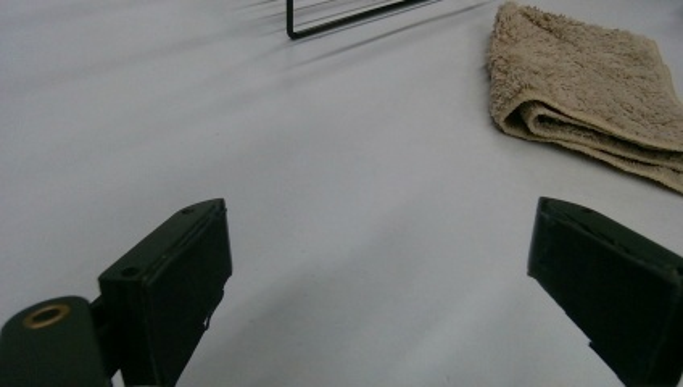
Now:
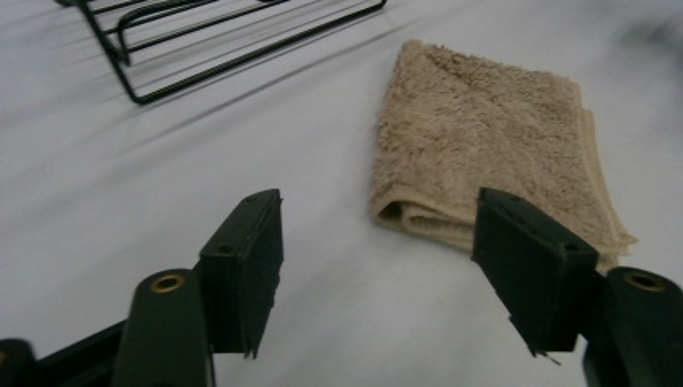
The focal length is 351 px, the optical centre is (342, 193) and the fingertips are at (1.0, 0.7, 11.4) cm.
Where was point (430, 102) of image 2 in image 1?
[531, 46]
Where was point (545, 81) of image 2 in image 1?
[625, 37]
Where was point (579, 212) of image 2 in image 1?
[675, 124]
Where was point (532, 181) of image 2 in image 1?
[628, 103]
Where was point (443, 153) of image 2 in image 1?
[552, 78]
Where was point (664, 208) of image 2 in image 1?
out of view
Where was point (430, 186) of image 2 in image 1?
[549, 96]
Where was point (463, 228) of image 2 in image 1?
[577, 131]
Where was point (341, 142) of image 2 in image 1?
[457, 76]
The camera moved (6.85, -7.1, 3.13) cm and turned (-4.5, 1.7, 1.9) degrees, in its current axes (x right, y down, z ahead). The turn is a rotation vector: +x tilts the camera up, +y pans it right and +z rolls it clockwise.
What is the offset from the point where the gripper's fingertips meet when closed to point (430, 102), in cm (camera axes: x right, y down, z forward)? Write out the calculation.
Same point in image 1: (531, 46)
Lens distortion: small
Without the rotation = (531, 46) rotated by (4.5, -1.7, -1.9) degrees = (519, 9)
Disparity in y = 9 − 102 = -93 px
Pixels from centre = 9 − 193 = -184 px
Depth = (focal length × move down − pixels from centre × move ahead) / disparity = (351 × (-7.1) − (-184) × 3.13) / (-93) = (-2492.1 − (-575.92)) / (-93) = -1916.18 / (-93) = 20.6 cm
Right of the camera = (x − centre x) × depth / focal length = (430 − 342) × 20.6 / 351 = 5.2 cm
Down from the camera = (y − centre y) × depth / focal length = (102 − 193) × 20.6 / 351 = -5.3 cm
Offset = (right, down, depth) − fingertips = (5.2, -5.3, 20.6) − (1.0, 0.7, 11.4) = (4.2, -6.0, 9.2) cm
If I closed now, would that point be between the fingertips? no
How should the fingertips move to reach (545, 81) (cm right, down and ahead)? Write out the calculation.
Same point in image 1: (625, 37)
Lens distortion: small
Without the rotation = (625, 37) rotated by (4.5, -1.7, -1.9) degrees = (613, -3)
Disparity in y = -3 − 81 = -84 px
Pixels from centre = -3 − 193 = -196 px
Depth = (focal length × move down − pixels from centre × move ahead) / disparity = (351 × (-7.1) − (-196) × 3.13) / (-84) = (-2492.1 − (-613.48)) / (-84) = -1878.62 / (-84) = 22.4 cm
Right of the camera ≈ 13.1 cm
Down from the camera ≈ -7.2 cm
Offset = (right, down, depth) − fingertips = (13.1, -7.2, 22.4) − (1.0, 0.7, 11.4) = (12.1, -7.9, 11.0) cm
If I closed now, would that point be between the fingertips? no
